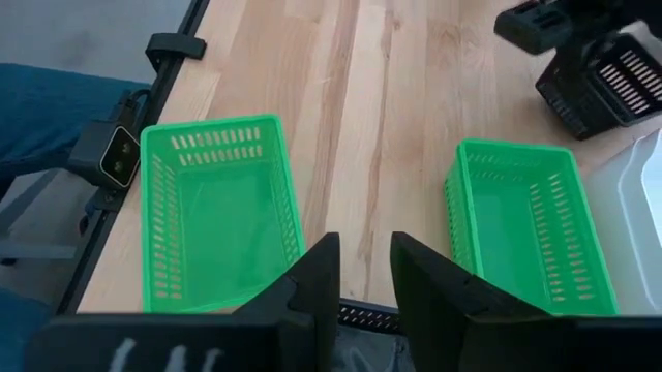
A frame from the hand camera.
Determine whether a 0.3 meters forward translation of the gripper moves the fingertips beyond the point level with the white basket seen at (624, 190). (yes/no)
yes
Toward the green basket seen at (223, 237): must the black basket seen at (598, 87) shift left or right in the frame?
left
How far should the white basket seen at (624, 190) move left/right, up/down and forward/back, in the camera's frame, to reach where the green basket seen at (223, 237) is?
left: 0.354 meters / down: 0.041 meters / back: 0.003 meters
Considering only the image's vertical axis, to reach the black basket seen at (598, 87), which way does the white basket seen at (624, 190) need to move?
up
